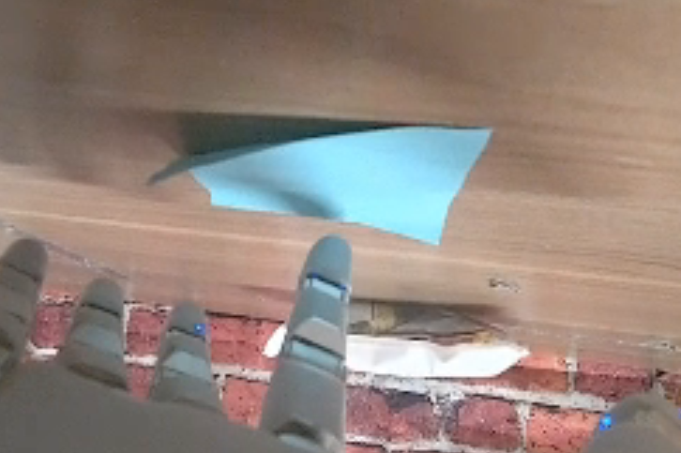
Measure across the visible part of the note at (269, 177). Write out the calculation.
Actual span ≈ 8.3 cm
Endpoints: (159, 172), (460, 187)
Span in pixels = √((460 − 159)² + (187 − 172)²) = 301 px
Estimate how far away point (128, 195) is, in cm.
22.9
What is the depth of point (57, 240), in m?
0.364
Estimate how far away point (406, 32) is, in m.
0.095
